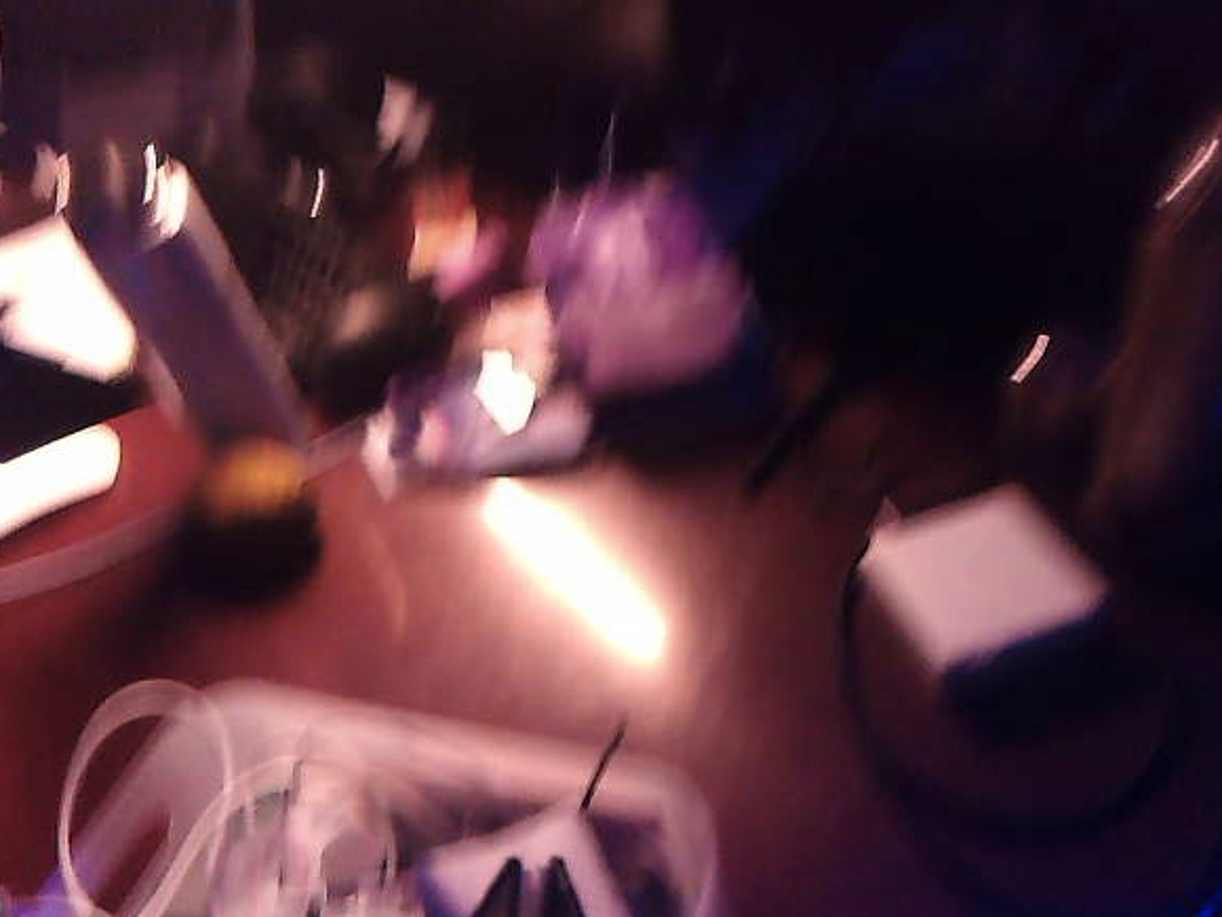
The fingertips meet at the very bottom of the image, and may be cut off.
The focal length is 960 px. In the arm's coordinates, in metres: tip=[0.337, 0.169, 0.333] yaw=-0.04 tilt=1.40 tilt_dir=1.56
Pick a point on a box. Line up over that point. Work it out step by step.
Box: pixel (664, 846)
Going straight down, the gripper lands: below the image
Offset right in the image ≈ -0.014 m
Offset up in the image ≈ 0.125 m
Image right, in the arm's axes = (cos(yaw), sin(yaw)) = (cos(-0.04), sin(-0.04)) = (0.999, -0.040)
Image up, in the arm's axes = (-sin(yaw), cos(yaw)) = (0.040, 0.999)
Move = offset right × image right + offset up × image up = -0.014 × (0.999, -0.040) + 0.125 × (0.040, 0.999) = (-0.009, 0.125) m
Target = tip + move = (0.337, 0.169) + (-0.009, 0.125) = (0.328, 0.294) m
Length of the move = √((-0.009)² + 0.125²) = 0.125 m
Lined up before the move (within 0.02 m)? 0.125 ≥ 0.02, so no
